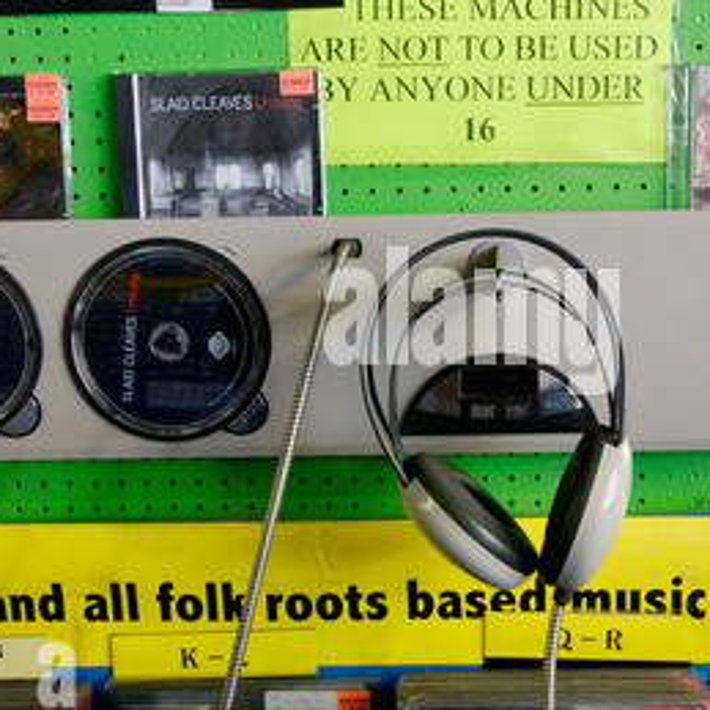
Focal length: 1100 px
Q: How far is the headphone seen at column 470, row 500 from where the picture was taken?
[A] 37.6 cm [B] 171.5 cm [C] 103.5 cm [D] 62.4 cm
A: [D]
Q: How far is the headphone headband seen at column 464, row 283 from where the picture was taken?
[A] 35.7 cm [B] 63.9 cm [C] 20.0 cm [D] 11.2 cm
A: [B]
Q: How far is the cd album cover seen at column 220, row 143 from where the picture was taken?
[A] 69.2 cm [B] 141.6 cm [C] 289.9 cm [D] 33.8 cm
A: [A]
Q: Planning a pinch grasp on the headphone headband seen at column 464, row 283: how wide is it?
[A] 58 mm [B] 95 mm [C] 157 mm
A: [C]
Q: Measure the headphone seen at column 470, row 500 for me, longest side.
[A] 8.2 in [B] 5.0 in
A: [A]
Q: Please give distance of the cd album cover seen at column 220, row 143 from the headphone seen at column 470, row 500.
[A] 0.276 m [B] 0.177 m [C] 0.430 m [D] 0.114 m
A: [A]
